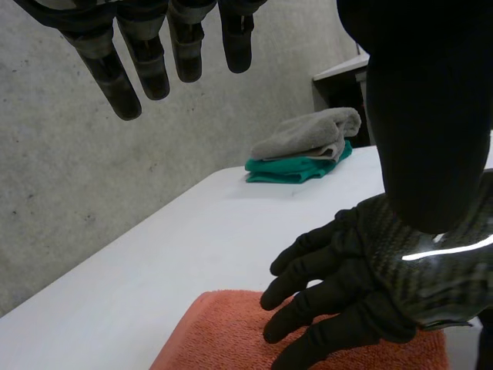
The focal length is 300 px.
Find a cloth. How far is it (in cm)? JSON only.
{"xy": [296, 169], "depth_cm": 61.9}
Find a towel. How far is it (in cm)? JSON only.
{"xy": [317, 134], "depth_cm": 59.5}
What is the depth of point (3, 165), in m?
0.54
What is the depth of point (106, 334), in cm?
37.3
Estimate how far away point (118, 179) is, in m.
0.72
